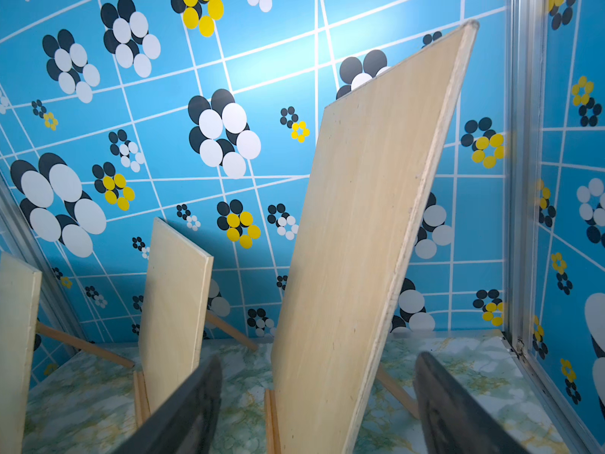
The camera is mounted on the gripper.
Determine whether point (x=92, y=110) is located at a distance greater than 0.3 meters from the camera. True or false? True
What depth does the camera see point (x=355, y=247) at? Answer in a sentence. Judging by eye, point (x=355, y=247) is 0.222 meters from the camera.
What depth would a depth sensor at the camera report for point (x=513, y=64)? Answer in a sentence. Point (x=513, y=64) has a depth from the camera of 0.385 meters.
